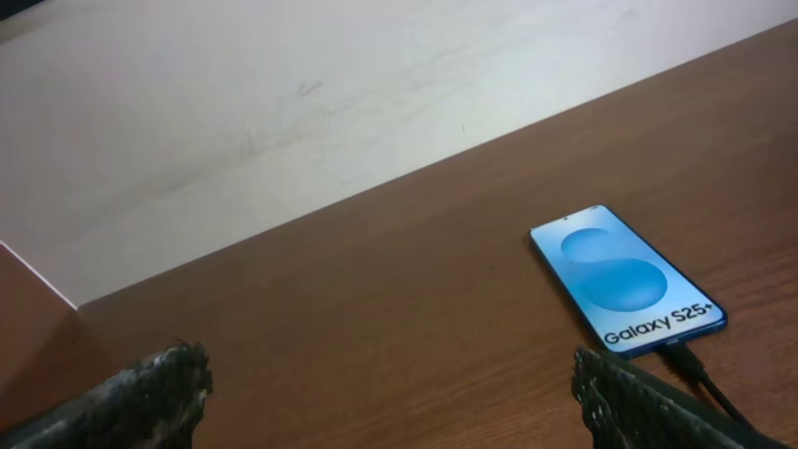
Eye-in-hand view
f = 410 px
Query: Distance of the phone from the gripper fingertips? A rough figure will do. Don't use digits.
Result: two hundred forty-eight millimetres
